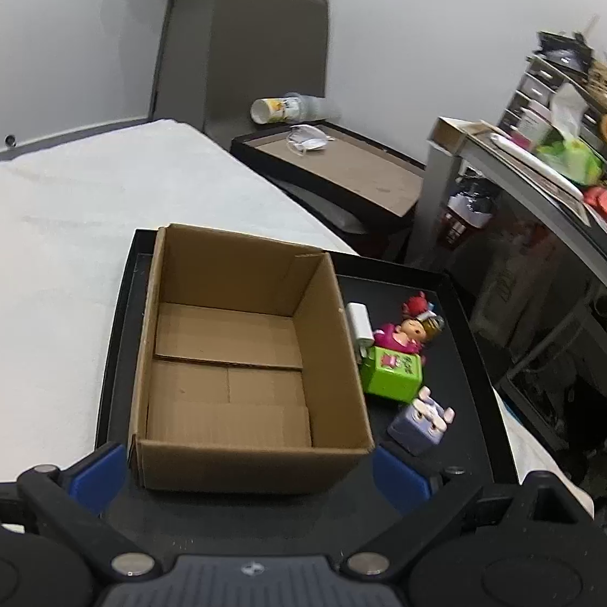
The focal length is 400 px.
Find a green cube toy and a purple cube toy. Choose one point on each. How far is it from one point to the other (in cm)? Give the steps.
Green cube toy: pixel (389, 373), depth ≈ 34.9 cm
Purple cube toy: pixel (418, 427), depth ≈ 33.2 cm
Offset in the image plane ≈ 5.4 cm
Depth offset = 34.9 - 33.2 = 1.7 cm
Distance = √(offset in the image plane² + depth offset²) = √(5.4² + 1.7²) = 5.7 cm
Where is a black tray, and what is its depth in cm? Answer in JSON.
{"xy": [331, 523], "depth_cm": 30.2}
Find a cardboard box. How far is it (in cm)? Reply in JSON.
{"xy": [248, 398], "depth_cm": 34.5}
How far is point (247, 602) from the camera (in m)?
0.051
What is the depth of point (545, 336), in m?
0.648
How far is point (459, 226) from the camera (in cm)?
60.1
